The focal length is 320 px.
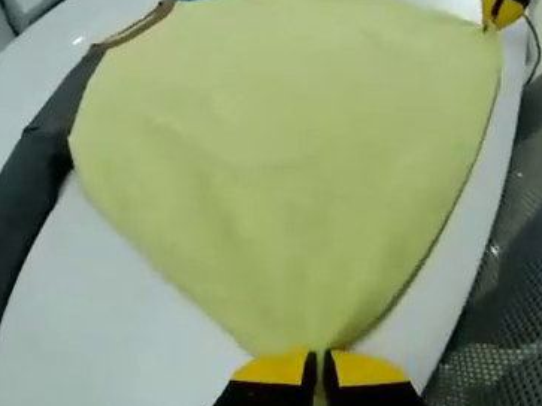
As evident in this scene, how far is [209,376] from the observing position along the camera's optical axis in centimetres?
12.9

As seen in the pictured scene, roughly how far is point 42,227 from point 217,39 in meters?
0.230

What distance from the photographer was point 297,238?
0.503 ft

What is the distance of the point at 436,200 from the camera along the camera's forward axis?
0.155 meters

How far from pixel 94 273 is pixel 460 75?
29.9 cm

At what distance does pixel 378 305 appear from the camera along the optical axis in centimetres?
13.2

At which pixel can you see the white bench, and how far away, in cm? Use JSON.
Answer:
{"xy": [114, 360], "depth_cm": 13.8}

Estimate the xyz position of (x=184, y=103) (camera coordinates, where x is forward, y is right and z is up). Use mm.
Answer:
(228, -67, 75)

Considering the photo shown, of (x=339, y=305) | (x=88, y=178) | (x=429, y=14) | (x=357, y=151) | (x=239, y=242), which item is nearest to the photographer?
(x=339, y=305)

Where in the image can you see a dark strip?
(2,255)

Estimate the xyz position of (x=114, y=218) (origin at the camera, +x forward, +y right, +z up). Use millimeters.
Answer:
(185, -101, -9)

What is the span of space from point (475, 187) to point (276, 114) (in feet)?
0.441

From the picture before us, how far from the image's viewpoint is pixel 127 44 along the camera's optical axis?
320mm

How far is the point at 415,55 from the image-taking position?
0.227 metres

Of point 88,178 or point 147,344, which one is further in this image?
point 88,178

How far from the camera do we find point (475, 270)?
0.439ft

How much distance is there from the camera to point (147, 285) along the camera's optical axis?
0.519 feet

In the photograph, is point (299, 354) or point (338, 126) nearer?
point (299, 354)

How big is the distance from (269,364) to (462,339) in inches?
3.71
